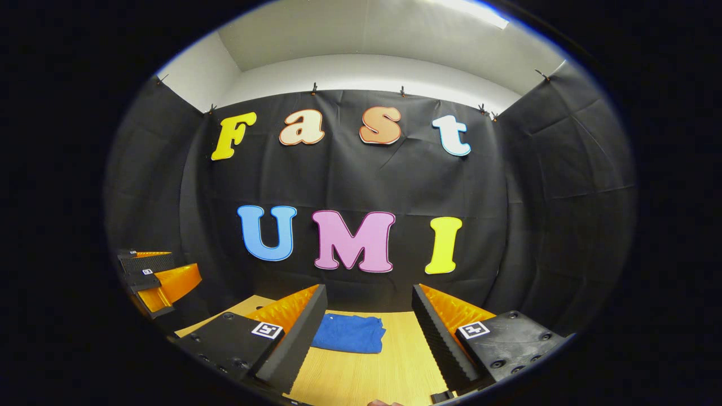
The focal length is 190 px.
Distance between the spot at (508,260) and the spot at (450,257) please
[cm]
39.3 centimeters

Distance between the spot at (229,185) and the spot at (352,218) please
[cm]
70.6 centimeters

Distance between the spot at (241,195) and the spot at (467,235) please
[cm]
116.9 centimeters

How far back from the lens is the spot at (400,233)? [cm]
77.2 centimeters

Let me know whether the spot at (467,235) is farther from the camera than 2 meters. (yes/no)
no

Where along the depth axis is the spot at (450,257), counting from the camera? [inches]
30.3 inches

